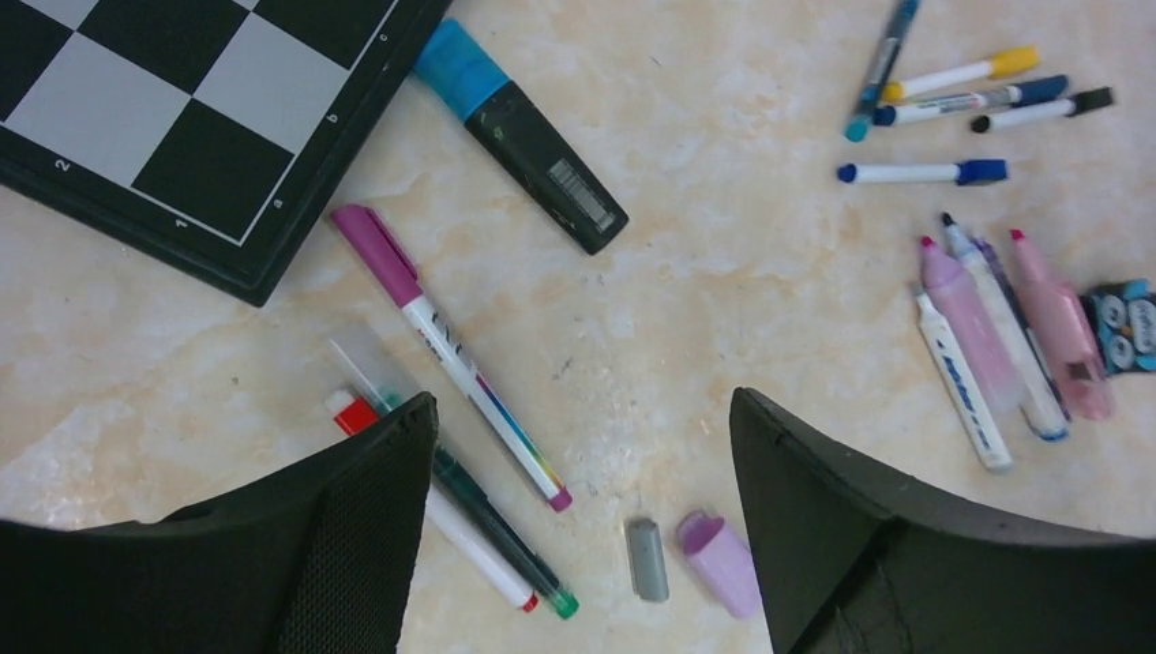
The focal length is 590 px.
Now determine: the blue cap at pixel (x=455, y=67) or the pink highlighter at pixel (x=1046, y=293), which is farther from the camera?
The pink highlighter

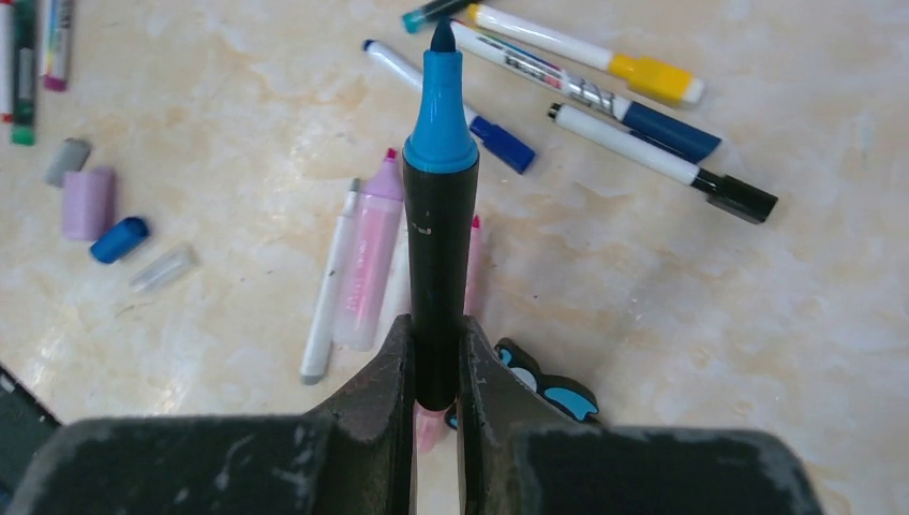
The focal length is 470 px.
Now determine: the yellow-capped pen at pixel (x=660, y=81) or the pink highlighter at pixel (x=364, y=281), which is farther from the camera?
The pink highlighter

